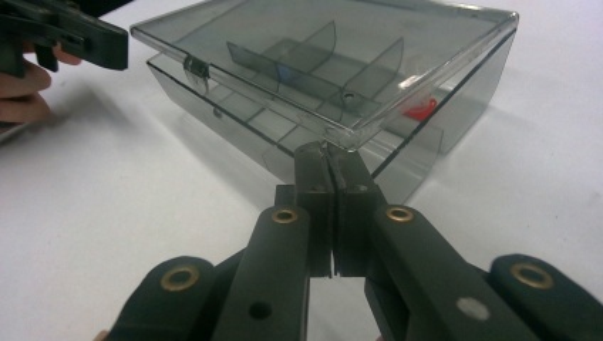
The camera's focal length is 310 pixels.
A string stretched from the spot at pixel (219, 29) to the spot at pixel (74, 181) would measure 0.15 m.
The spot at pixel (592, 235) appears at a camera distance of 0.12 m.
Relative to the camera, the spot at pixel (356, 36) sits at a depth of 0.22 m.
Relative to the camera, the spot at pixel (219, 29) sits at a depth of 0.23 m.
The distance from the camera to the spot at pixel (343, 294) is 0.13 m.
From the look of it, the spot at pixel (206, 158) is 0.20 m from the camera.
The scene depth at the spot at pixel (350, 195) is 0.08 m.
The spot at pixel (74, 181) appears at a camera distance of 0.21 m.
